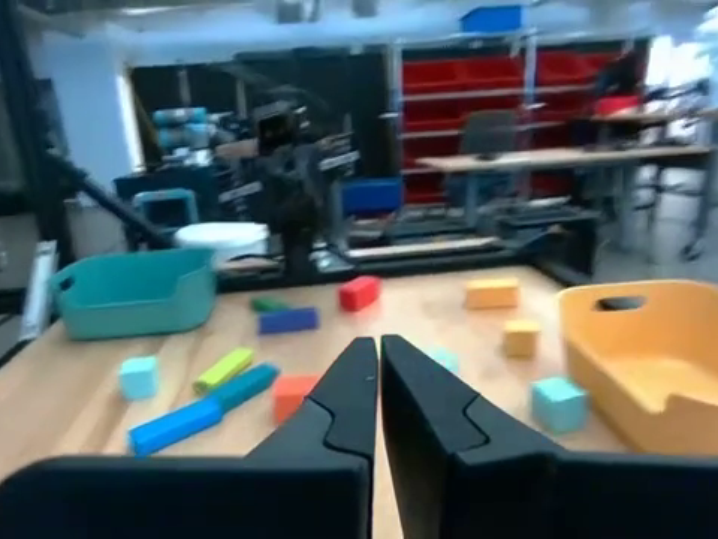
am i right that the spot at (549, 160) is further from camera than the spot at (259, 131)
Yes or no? yes
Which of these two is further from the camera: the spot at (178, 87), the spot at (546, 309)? the spot at (178, 87)
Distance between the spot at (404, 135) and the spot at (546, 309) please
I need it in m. 3.61 m
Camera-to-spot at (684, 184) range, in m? 3.44 m
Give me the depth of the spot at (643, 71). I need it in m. 3.63 m
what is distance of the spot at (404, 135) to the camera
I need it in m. 4.05 m
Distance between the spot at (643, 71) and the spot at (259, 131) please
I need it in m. 3.95 m
